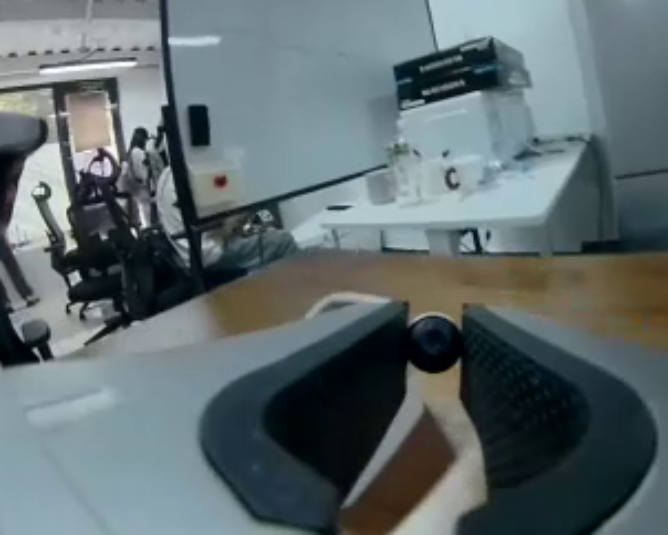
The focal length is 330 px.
1. I wonder if the point at (x=359, y=71) is further away from the camera than the point at (x=534, y=200).
[1] Yes [2] No
1
2. The point at (x=379, y=138) is how far from the camera?
[1] 553.4 centimeters [2] 121.4 centimeters [3] 56.9 centimeters [4] 259.2 centimeters
2
3. What is the depth value of the point at (x=297, y=87)?
[1] 56.3 centimeters [2] 99.9 centimeters [3] 177.1 centimeters [4] 31.8 centimeters
2
4. In terms of depth, which comes first from the camera: the point at (x=534, y=54) or the point at (x=306, y=301)?
[1] the point at (x=534, y=54) [2] the point at (x=306, y=301)
2
5. Is the point at (x=251, y=80) less than 130 centimeters from the camera?
[1] No [2] Yes
2
6. Measure how far the point at (x=534, y=200) and the point at (x=297, y=87) are from each other.
[1] 149.8 centimeters [2] 82.1 centimeters
2
7. What's the 3D distance the point at (x=359, y=71) to the point at (x=534, y=54)?
[1] 217.1 centimeters [2] 58.7 centimeters [3] 90.7 centimeters [4] 140.4 centimeters
3
8. how far away is the point at (x=251, y=80) from the point at (x=379, y=138)
[1] 109.6 centimeters [2] 25.9 centimeters [3] 53.2 centimeters
3
